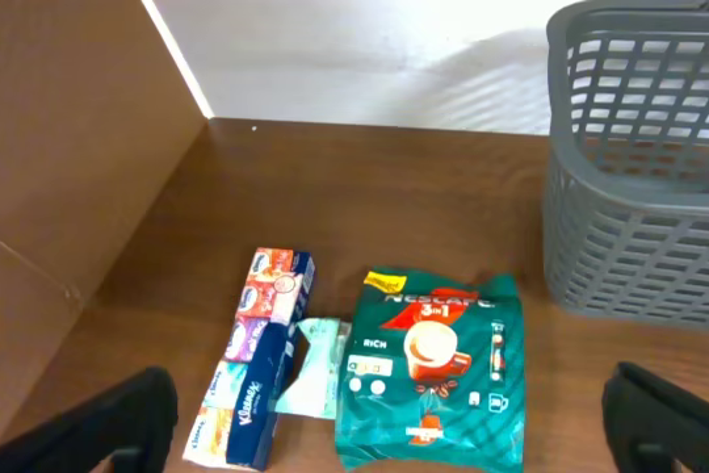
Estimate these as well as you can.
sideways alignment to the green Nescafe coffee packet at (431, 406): 3.3 centimeters to the right
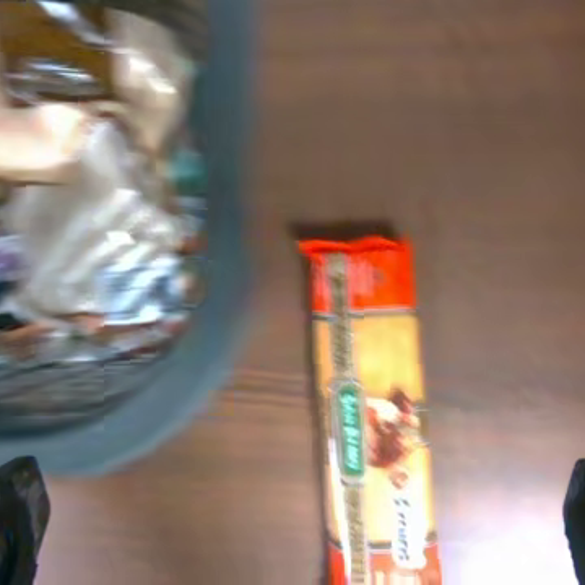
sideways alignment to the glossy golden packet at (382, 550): 5.7 centimeters to the right
